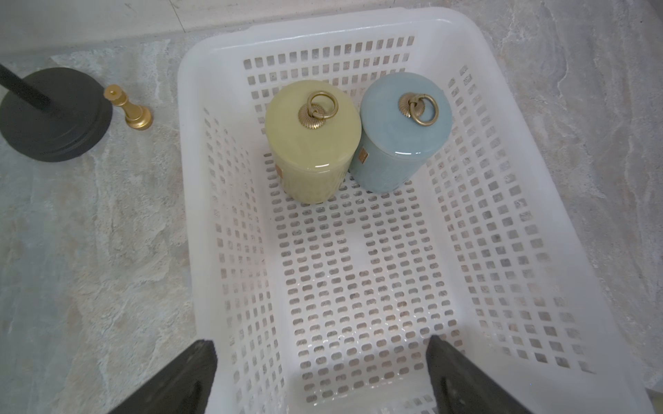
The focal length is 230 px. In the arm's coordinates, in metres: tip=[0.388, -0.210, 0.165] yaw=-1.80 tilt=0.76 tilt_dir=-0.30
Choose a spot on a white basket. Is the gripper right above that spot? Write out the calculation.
White basket: pixel (328, 286)
Going straight down, the gripper lands at: (313, 311)
Gap right in the image ≈ 0.015 m
Gap up in the image ≈ 0.022 m
Image right, in the arm's axes = (cos(yaw), sin(yaw)) = (cos(-1.80), sin(-1.80)) = (-0.227, -0.974)
Image up, in the arm's axes = (-sin(yaw), cos(yaw)) = (0.974, -0.227)
Move = gap right × image right + gap up × image up = 0.015 × (-0.227, -0.974) + 0.022 × (0.974, -0.227) = (0.018, -0.020) m
Goal = tip + move = (0.388, -0.210) + (0.018, -0.020) = (0.406, -0.230) m
Length of the move = √(0.018² + (-0.020)²) = 0.027 m
Lined up (within 0.02 m)? 0.027 ≥ 0.02, so no
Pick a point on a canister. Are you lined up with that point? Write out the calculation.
Canister: pixel (406, 109)
Going straight down, the gripper lands at: (313, 311)
Gap right in the image ≈ 0.071 m
Gap up in the image ≈ 0.150 m
Image right, in the arm's axes = (cos(yaw), sin(yaw)) = (cos(-1.80), sin(-1.80)) = (-0.227, -0.974)
Image up, in the arm's axes = (-sin(yaw), cos(yaw)) = (0.974, -0.227)
Move = gap right × image right + gap up × image up = 0.071 × (-0.227, -0.974) + 0.150 × (0.974, -0.227) = (0.130, -0.103) m
Goal = tip + move = (0.388, -0.210) + (0.130, -0.103) = (0.518, -0.313) m
Length of the move = √(0.130² + (-0.103)²) = 0.166 m
Lined up (within 0.02 m)? 0.166 ≥ 0.02, so no
